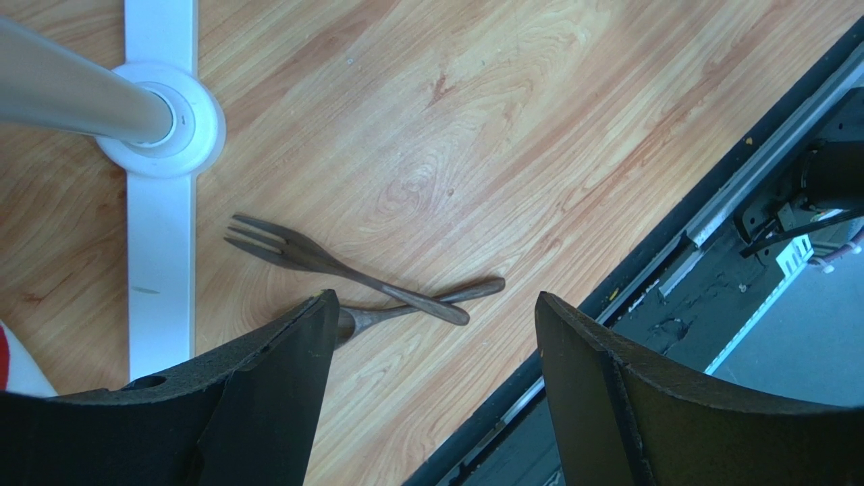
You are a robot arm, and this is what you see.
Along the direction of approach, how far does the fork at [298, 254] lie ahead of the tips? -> About 8.9 cm.
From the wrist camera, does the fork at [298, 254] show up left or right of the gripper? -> Left.
